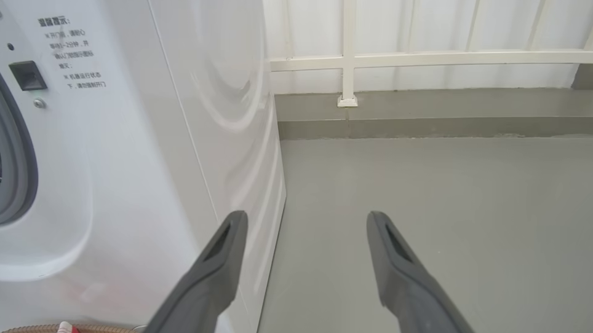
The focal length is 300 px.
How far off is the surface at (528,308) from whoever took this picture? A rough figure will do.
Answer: 496 millimetres from the camera.
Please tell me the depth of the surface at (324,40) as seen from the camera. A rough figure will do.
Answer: It's 1003 millimetres away.
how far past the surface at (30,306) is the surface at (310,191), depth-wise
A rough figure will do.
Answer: 403 millimetres behind.
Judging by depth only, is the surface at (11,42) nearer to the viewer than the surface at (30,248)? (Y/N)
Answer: Y
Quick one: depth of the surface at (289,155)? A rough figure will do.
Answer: Maybe 975 millimetres.
